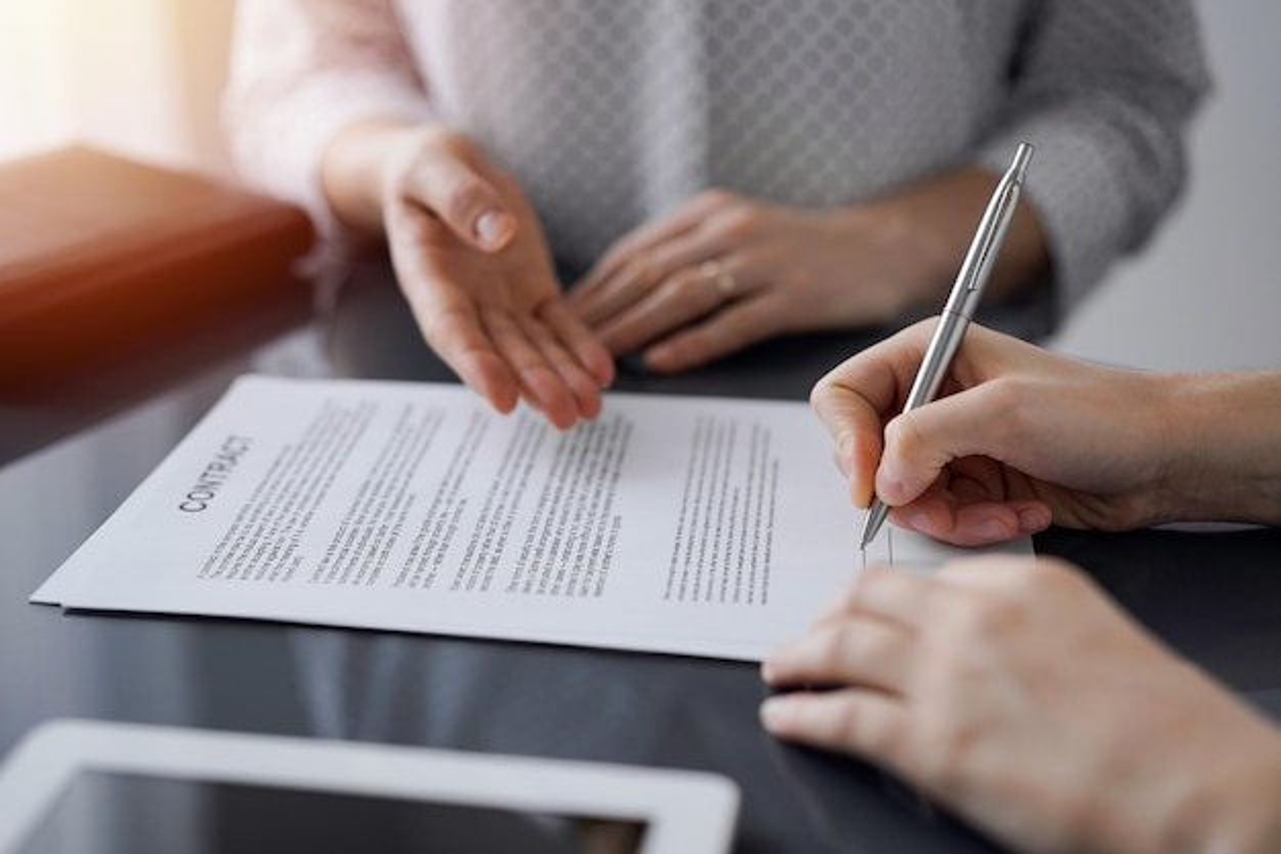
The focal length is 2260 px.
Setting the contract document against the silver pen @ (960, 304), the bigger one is the contract document.
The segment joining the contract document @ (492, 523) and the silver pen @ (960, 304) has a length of 0.16 m.
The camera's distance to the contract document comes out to 0.71 m.
